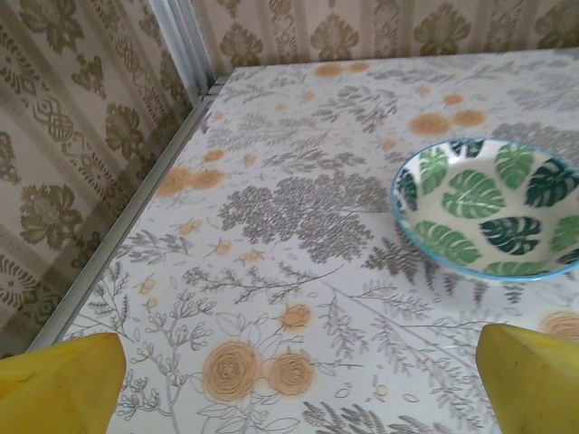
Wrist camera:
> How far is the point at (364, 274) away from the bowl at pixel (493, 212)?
111 mm.
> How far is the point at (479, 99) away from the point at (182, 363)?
392 mm.
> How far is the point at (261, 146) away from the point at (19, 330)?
292 mm.
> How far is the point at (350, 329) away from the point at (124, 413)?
158 mm.
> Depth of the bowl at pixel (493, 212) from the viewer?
268 mm.
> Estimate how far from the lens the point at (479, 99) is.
386 mm.
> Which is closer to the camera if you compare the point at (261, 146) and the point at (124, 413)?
The point at (124, 413).
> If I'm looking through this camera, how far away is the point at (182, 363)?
243 mm.
